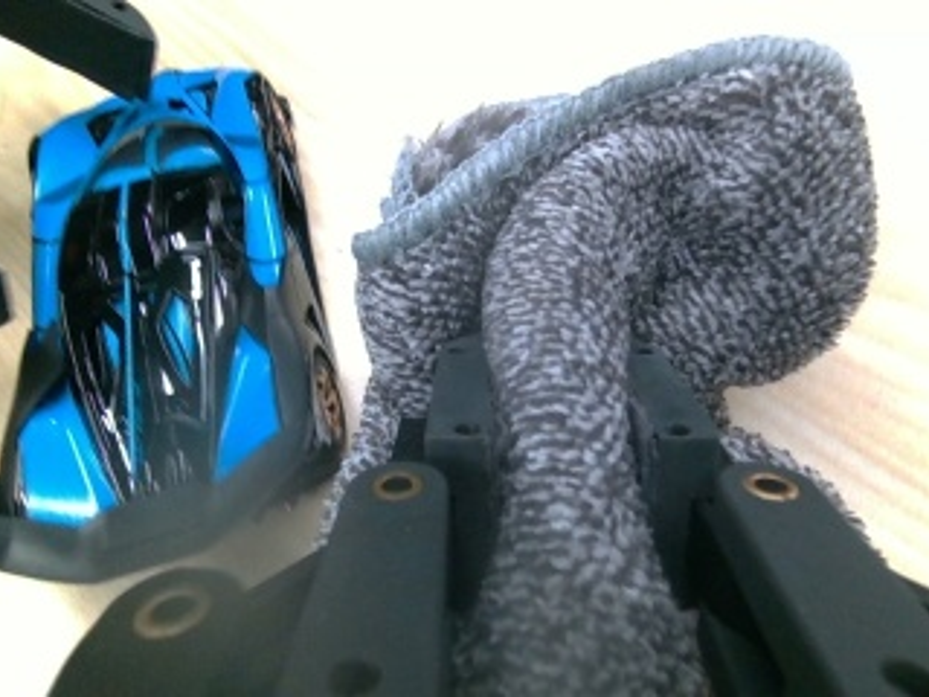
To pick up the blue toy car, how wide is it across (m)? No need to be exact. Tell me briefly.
Around 0.07 metres, I'd say.
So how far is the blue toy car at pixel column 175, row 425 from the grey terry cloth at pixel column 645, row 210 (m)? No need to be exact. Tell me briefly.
Roughly 0.10 metres.
